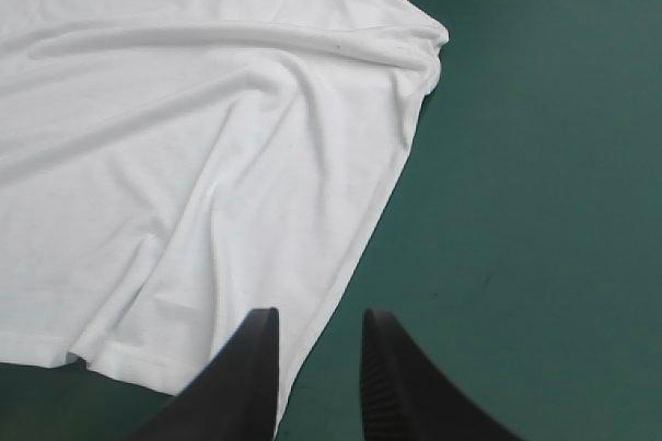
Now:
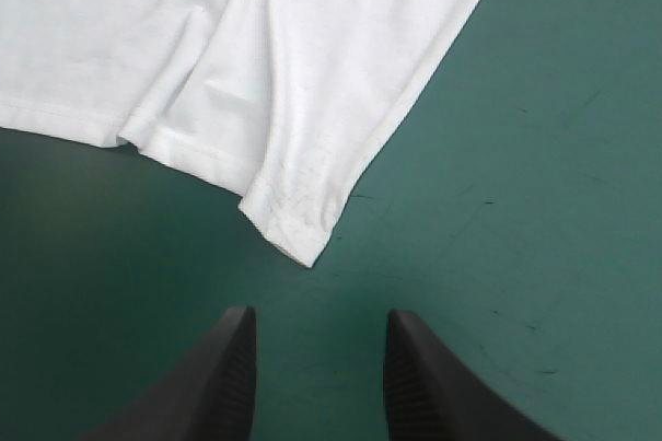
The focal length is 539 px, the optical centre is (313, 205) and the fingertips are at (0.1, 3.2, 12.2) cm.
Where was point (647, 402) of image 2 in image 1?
out of view
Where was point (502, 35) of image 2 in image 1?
[407, 235]
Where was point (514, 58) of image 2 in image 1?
[420, 252]
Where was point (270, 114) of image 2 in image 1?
[215, 318]
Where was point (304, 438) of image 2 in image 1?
out of view
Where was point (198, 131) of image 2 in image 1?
[146, 342]
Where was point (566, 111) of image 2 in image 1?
[469, 292]
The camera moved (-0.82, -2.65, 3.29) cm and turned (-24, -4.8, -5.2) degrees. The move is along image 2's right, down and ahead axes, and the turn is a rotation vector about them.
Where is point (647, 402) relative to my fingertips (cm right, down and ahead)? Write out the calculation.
In image 1: out of view, so can't triangulate
Estimated depth: about 27.1 cm
Right of the camera: about 16.6 cm
Down from the camera: about 9.8 cm
From the fingertips = (right, down, depth) - fingertips = (16.6, 9.8, 27.1) - (0.1, 3.2, 12.2) = (16.5, 6.6, 14.9) cm
Between the fingers? no
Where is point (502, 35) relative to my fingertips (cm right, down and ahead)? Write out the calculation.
In image 1: (407, 235)
Lens distortion: small
Corrected for the turn = (407, 235) rotated by (24, 4.8, 5.2) degrees = (470, 10)
Shift in x = 470 - 502 = -32 px
Pixels from centre = 470 - 313 = 157 px
Depth = (focal length * move right - pixels from centre * move ahead) / shift = (539 * (-0.82) - 157 * 3.29) / (-32) = (-441.98 - 516.53) / (-32) = -958.51 / (-32) = 30.0 cm
Right of the camera = (x - centre x) * depth / focal length = (502 - 313) * 30.0 / 539 = 10.5 cm
Down from the camera = (y - centre y) * depth / focal length = (35 - 205) * 30.0 / 539 = -9.5 cm
From the fingertips = (right, down, depth) - fingertips = (10.5, -9.5, 30.0) - (0.1, 3.2, 12.2) = (10.4, -12.7, 17.8) cm
Between the fingers? no
